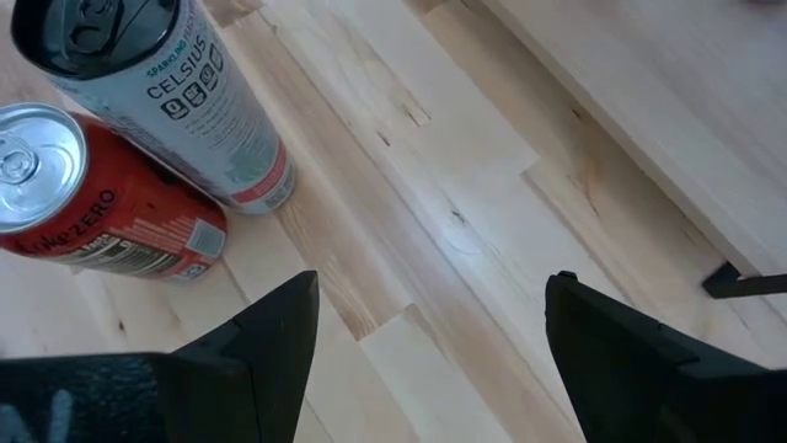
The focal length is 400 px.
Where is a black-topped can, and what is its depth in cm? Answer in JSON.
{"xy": [132, 54], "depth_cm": 13.0}
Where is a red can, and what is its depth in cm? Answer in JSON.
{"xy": [102, 213], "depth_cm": 16.2}
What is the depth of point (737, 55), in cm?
24.3
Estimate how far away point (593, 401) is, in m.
0.082
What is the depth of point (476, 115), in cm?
28.8
